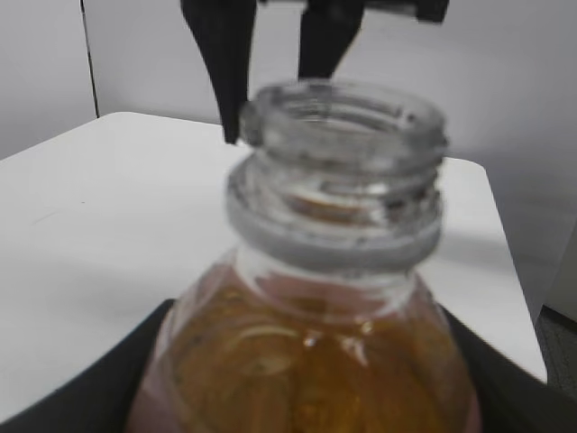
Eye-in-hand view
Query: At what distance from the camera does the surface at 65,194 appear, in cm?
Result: ~48.8cm
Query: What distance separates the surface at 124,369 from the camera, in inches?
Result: ~3.4in
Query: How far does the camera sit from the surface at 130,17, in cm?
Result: ~71.3cm
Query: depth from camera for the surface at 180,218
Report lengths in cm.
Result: ~46.0cm
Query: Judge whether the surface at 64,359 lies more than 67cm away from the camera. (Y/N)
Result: N
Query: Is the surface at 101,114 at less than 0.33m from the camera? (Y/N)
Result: N
